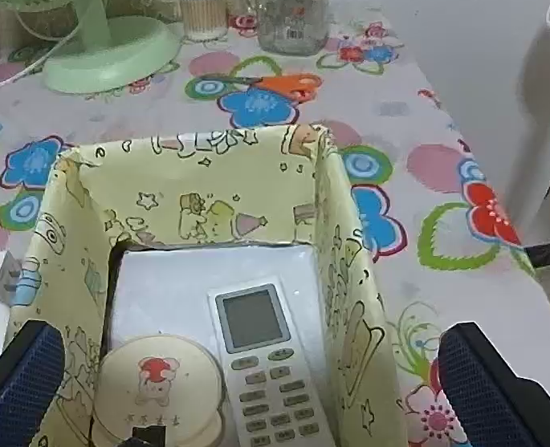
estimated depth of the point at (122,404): 0.241 m
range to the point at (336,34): 0.572 m
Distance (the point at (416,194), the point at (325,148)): 0.144 m
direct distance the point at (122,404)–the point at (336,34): 0.491 m
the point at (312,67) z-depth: 0.514 m
